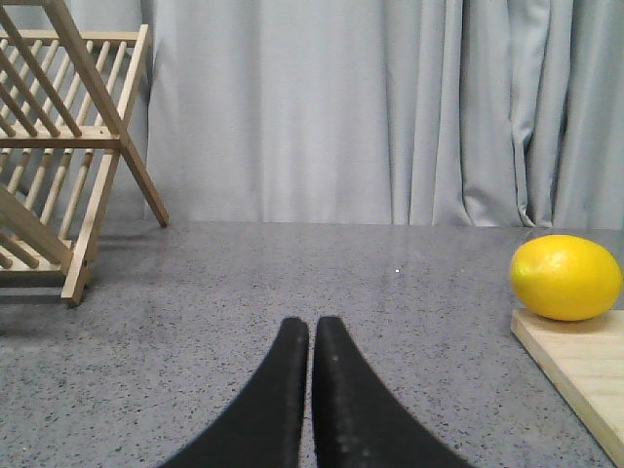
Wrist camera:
The camera depth at the point at column 247, row 334 is 39.0 cm.
Comparing the point at column 166, row 318 and the point at column 550, row 252, the smaller distance from the camera belongs to the point at column 550, row 252.
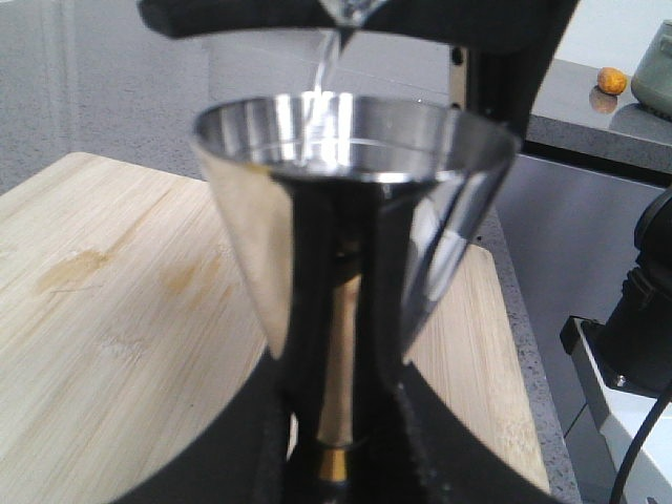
The camera depth at the point at column 600, row 411 is 39.6 cm.
Comparing the point at column 234, row 338 and the point at column 309, row 205, the smaller distance from the camera belongs to the point at column 309, row 205.
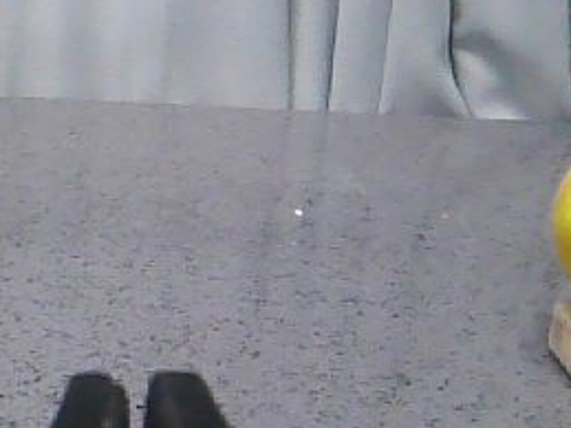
The camera depth at the point at column 431, row 336 is 42.3 cm.
Comparing the point at column 225, row 292 and the point at column 278, row 219, the smaller distance from the camera belongs to the point at column 225, row 292.
